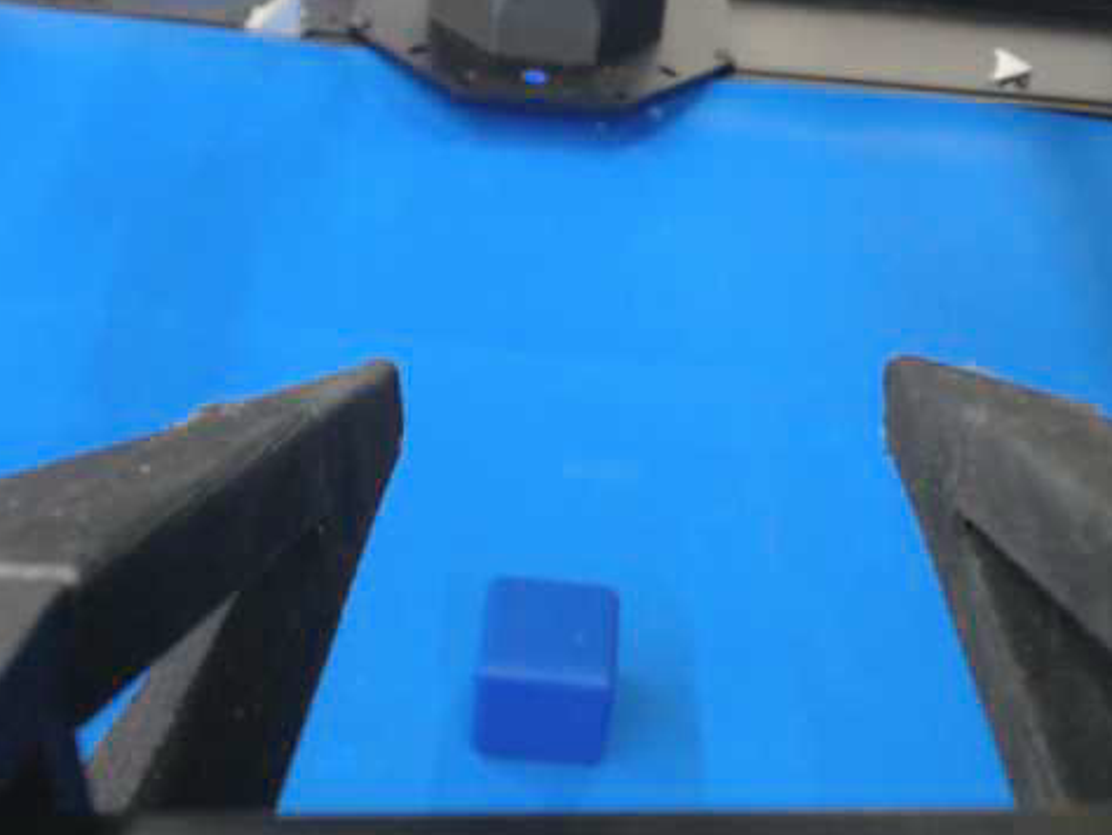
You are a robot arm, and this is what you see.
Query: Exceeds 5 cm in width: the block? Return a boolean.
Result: False
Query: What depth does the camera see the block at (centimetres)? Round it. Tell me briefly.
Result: 43 cm, roughly.
